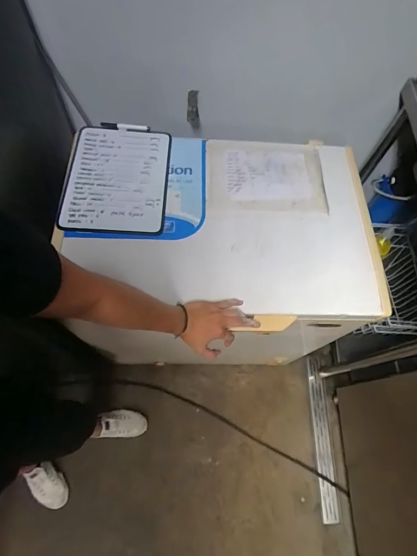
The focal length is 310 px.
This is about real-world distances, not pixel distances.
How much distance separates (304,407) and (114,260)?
96.7 cm

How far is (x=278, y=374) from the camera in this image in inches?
50.32

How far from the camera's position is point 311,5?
53.5 centimetres

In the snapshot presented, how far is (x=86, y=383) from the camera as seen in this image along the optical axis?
128.4cm

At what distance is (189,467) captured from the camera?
120.2 cm

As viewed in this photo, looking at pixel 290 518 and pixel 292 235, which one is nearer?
pixel 292 235

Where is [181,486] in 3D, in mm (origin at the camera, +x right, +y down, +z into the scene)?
(-103, 795, 1193)

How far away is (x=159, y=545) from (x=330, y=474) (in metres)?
0.674

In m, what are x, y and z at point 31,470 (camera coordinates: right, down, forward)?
(-0.613, 0.666, 1.084)

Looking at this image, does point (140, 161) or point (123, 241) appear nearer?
point (123, 241)

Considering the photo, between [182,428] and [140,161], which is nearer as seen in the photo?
[140,161]

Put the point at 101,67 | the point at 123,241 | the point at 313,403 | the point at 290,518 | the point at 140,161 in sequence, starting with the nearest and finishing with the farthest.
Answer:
the point at 123,241 → the point at 140,161 → the point at 101,67 → the point at 290,518 → the point at 313,403

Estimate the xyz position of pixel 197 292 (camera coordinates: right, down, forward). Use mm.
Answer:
(-24, 33, 716)

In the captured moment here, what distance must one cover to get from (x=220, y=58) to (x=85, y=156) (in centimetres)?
39.3

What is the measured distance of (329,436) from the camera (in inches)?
49.63

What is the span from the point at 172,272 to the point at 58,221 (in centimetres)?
27.2

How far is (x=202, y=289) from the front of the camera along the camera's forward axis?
28.14 inches

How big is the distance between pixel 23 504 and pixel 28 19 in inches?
58.99

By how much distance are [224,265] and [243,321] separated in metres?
0.149

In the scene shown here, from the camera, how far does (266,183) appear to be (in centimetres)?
79.2

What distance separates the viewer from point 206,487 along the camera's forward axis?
3.869 feet

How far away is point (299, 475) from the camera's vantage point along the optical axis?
1162 mm

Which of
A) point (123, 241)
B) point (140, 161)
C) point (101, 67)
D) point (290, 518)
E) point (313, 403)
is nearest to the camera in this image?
point (123, 241)
